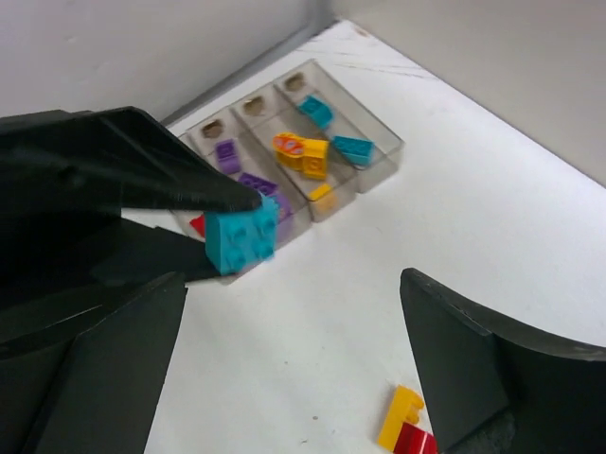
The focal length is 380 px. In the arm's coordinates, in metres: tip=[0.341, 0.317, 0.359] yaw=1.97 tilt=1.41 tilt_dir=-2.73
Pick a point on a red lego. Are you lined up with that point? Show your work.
Red lego: at (415, 440)
Where the gripper would land if it went straight down: (337, 391)
Gap right in the image ≈ 0.074 m
Gap up in the image ≈ -0.053 m
Image right, in the arm's axes = (cos(yaw), sin(yaw)) = (cos(1.97), sin(1.97)) = (-0.389, 0.921)
Image up, in the arm's axes = (-sin(yaw), cos(yaw)) = (-0.921, -0.389)
Move = gap right * image right + gap up * image up = 0.074 * (-0.389, 0.921) + (-0.053) * (-0.921, -0.389) = (0.020, 0.089) m
New position = tip + move = (0.341, 0.317) + (0.020, 0.089) = (0.361, 0.406) m
Distance to move = sqrt(0.020^2 + 0.089^2) = 0.091 m
Lined up (within 0.02 m)? 0.091 >= 0.02, so no
